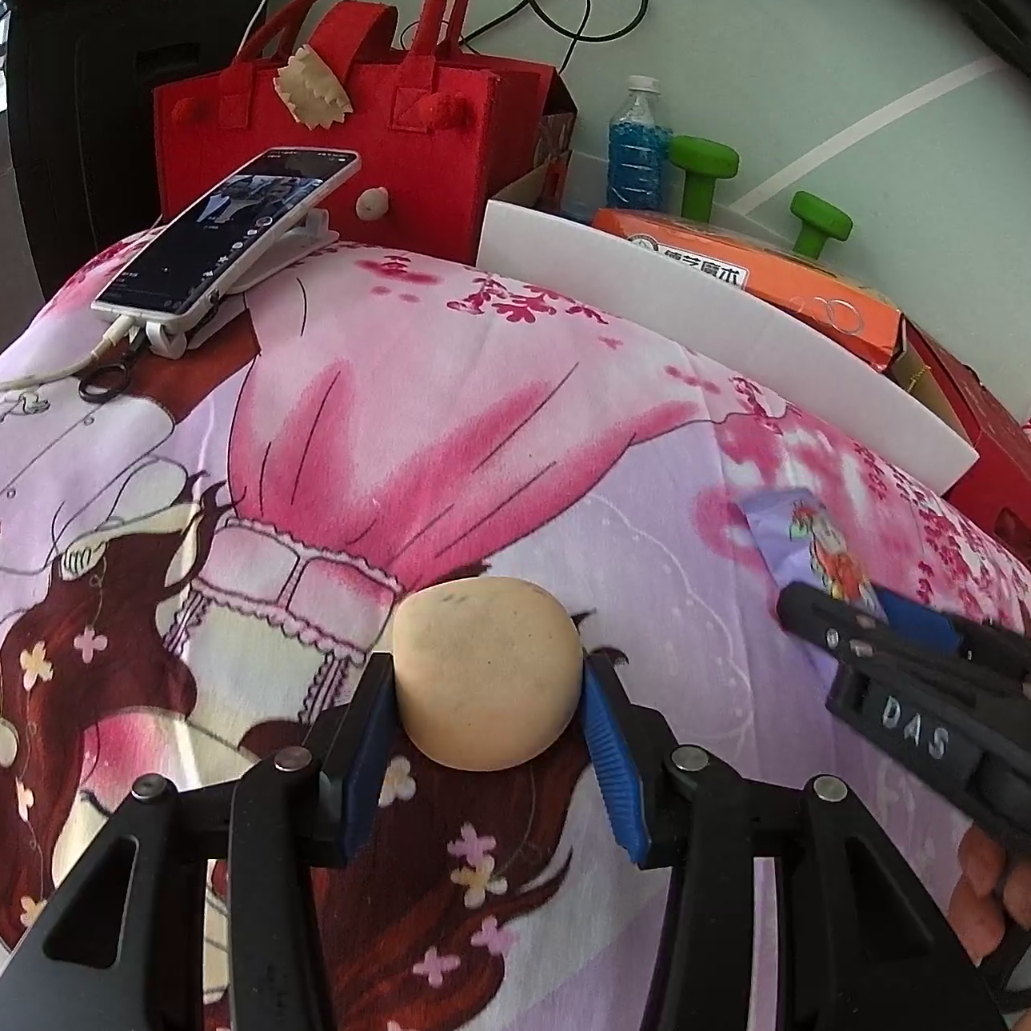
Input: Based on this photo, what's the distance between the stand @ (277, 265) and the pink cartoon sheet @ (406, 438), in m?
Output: 0.153 m or so.
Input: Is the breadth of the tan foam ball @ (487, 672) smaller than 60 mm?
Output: Yes.
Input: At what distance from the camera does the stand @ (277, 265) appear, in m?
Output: 0.220 m or so.
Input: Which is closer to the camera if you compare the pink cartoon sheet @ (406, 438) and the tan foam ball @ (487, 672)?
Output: The tan foam ball sits closer.
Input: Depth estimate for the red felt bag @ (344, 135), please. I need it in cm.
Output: It's roughly 23.7 cm from the lens.
